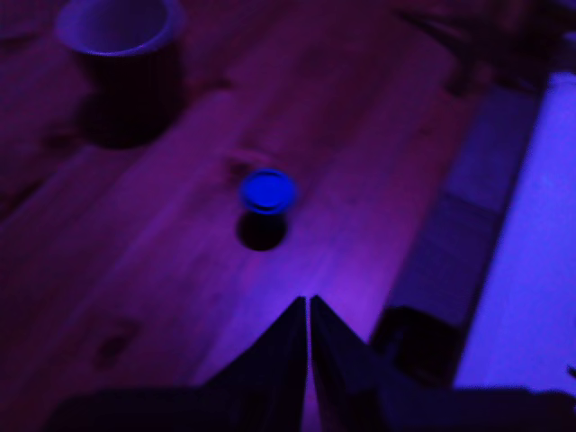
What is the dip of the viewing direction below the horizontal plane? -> 59°.
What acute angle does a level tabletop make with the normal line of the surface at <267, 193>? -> 89°.
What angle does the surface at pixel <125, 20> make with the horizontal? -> 83°.
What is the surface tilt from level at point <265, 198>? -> 1°.
